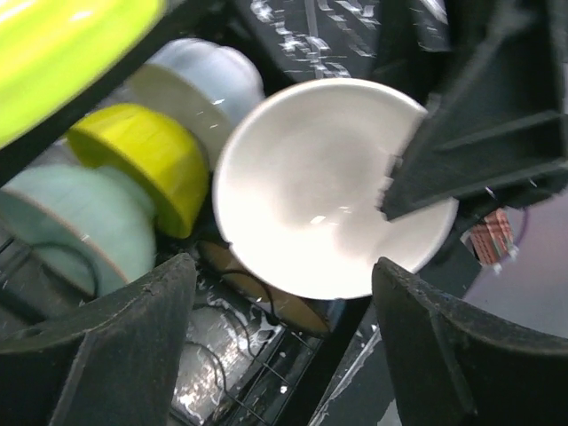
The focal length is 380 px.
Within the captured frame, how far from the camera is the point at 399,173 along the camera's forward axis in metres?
0.166

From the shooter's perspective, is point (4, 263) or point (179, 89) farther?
point (4, 263)

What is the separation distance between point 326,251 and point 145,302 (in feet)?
0.451

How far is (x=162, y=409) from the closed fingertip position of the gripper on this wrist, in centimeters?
6.4

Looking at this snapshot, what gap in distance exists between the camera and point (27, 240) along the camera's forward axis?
11.22 inches

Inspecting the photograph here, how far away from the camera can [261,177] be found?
0.199m

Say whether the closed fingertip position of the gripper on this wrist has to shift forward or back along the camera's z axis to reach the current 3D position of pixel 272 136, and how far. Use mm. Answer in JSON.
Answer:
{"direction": "forward", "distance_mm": 36}

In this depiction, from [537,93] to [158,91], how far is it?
23.3 centimetres

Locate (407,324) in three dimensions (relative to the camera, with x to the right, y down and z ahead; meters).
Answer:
(0.034, 0.030, 0.103)

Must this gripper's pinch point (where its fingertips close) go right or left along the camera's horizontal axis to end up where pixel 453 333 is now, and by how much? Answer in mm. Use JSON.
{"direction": "right", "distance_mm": 34}

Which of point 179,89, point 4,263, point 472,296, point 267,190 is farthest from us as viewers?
point 472,296

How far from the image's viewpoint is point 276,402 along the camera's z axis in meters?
0.338

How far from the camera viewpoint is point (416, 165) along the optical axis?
164mm

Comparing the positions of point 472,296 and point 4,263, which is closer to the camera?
point 4,263

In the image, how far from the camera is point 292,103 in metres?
0.172

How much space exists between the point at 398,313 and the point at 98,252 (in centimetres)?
16.8

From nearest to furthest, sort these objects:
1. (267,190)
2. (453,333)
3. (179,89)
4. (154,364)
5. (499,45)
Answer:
(453,333)
(154,364)
(499,45)
(267,190)
(179,89)

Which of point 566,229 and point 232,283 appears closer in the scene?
point 232,283

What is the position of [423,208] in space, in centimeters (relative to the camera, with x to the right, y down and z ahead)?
(6.3, -0.2, 17.1)

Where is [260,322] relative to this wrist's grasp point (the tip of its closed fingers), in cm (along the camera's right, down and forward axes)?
(-2.1, 8.1, 20.1)

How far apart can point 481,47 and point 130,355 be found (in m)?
0.156

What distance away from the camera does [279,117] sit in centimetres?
17.7

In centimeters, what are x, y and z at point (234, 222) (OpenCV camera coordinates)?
(-2.5, 0.5, 19.3)

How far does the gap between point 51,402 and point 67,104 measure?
7.7 cm

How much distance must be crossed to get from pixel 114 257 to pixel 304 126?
0.129m

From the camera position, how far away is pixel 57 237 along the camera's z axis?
28.9 cm

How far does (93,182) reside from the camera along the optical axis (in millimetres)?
234
